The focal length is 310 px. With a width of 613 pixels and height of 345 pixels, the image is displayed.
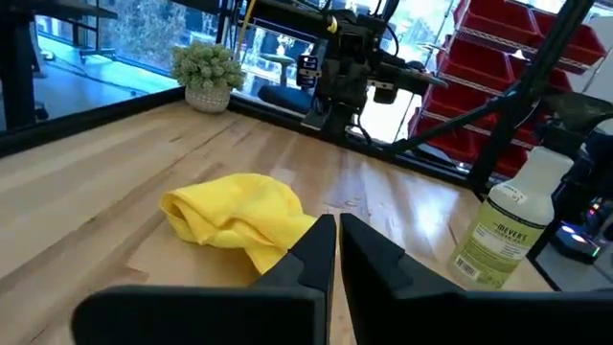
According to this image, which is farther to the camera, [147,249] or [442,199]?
[442,199]

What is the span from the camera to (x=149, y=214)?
0.362m

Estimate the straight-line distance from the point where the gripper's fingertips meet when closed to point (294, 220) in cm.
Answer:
22.6

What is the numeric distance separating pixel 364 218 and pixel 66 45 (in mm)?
3880

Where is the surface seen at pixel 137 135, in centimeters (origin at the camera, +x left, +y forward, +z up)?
(29.5, 52.8, 6.9)

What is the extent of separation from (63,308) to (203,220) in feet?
0.425

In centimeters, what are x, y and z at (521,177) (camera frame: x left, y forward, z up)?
(-25.3, 36.6, -0.2)

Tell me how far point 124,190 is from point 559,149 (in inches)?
20.35

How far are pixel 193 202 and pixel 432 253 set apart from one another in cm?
35.4

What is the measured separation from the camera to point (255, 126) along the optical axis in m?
0.747

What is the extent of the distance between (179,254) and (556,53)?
2.733ft

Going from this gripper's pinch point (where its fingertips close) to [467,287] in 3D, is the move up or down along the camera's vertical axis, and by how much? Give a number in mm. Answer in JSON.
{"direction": "down", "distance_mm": 133}

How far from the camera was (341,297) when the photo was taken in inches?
13.36

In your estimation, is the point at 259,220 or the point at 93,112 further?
the point at 93,112

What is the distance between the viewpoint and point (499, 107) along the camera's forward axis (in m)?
0.758

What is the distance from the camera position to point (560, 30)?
653 millimetres

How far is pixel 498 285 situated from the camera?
1.327 feet

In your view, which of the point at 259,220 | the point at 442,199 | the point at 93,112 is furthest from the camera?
the point at 442,199

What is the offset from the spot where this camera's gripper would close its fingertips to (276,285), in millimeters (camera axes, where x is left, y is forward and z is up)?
(17, -48, -3)

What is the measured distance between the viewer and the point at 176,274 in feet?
0.980

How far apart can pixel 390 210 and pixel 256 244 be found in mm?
324

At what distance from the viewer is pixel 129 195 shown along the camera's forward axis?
0.381 m

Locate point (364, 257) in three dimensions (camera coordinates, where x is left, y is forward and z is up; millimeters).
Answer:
(-13, 74, -20)

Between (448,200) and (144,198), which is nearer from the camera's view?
(144,198)

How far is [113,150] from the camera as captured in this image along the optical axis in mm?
460

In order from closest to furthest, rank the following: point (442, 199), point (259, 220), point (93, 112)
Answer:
point (259, 220)
point (93, 112)
point (442, 199)

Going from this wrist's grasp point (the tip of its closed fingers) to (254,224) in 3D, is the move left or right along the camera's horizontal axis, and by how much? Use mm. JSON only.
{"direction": "left", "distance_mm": 65}
